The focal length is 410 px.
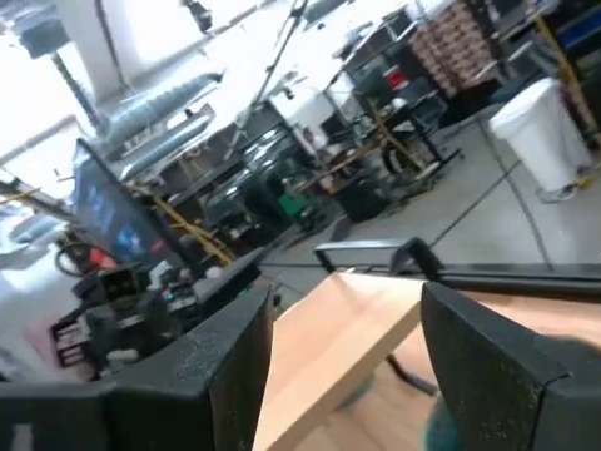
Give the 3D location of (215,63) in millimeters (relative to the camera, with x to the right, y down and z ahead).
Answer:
(-940, -1811, 4541)

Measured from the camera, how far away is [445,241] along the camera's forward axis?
3017 millimetres

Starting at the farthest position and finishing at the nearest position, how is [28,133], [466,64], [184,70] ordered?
1. [466,64]
2. [184,70]
3. [28,133]

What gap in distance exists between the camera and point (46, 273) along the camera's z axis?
181.61 inches

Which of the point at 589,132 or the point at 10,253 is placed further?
the point at 10,253

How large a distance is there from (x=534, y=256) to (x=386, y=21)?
416.9cm

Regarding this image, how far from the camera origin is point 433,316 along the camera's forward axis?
0.311 feet

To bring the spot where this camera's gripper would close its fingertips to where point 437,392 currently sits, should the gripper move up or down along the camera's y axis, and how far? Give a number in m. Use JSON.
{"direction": "down", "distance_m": 0.148}

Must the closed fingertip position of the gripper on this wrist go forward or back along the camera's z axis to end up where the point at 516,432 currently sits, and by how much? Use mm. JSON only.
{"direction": "back", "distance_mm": 45}

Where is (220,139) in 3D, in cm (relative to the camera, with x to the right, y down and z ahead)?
(-99.1, -107.3, 510.3)

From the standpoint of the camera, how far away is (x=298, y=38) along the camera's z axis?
202.64 inches

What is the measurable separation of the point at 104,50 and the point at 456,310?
411.3cm

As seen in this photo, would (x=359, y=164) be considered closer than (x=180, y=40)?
No

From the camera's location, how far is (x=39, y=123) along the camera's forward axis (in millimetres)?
3767

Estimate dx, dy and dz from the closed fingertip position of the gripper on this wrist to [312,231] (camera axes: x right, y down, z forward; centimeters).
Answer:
(15.5, 6.0, 546.6)

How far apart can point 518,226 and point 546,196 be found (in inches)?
14.90

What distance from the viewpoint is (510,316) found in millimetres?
430

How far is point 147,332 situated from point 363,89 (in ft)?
14.810

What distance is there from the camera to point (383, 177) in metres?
4.897

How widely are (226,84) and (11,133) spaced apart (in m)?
2.248

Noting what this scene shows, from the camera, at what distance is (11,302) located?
4430 millimetres

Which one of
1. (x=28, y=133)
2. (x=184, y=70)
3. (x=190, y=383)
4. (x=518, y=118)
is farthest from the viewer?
(x=184, y=70)

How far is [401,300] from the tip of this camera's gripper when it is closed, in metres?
0.185

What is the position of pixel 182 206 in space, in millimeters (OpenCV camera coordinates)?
(-1442, -236, 4992)

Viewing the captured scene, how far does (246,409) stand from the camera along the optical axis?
8.0 cm

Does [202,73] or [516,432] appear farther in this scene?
[202,73]

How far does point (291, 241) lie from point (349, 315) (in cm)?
512.6
